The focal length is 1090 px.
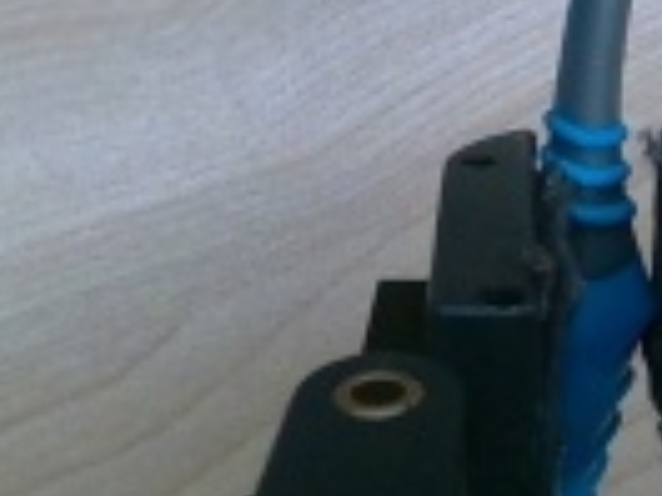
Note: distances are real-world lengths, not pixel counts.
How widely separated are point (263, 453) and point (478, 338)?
8.9cm

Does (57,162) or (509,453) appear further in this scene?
(57,162)

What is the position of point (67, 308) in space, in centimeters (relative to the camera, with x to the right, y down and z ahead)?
(-3.8, 0.9, 17.0)

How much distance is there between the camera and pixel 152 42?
0.18m

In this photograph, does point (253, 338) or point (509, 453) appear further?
point (253, 338)

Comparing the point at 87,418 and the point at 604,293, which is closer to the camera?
the point at 604,293

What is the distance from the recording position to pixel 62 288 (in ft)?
0.56

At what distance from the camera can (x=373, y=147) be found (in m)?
0.17

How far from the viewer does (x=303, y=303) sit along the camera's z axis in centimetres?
16.7

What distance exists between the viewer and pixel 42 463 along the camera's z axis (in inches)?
6.54

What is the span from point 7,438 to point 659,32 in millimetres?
117

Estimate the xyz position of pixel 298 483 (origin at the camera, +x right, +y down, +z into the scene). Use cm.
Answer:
(-0.2, 1.4, 6.6)

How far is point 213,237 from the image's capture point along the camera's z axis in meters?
0.17

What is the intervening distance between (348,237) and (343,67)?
28 mm

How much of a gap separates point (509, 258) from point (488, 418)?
0.01 metres

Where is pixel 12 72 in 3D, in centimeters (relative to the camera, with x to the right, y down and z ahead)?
(-4.9, -2.8, 17.8)

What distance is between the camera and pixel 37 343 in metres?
0.17

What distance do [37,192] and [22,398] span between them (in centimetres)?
3.1

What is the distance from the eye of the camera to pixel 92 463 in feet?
0.54

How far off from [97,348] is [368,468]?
0.11 meters

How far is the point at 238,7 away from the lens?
17.7 centimetres
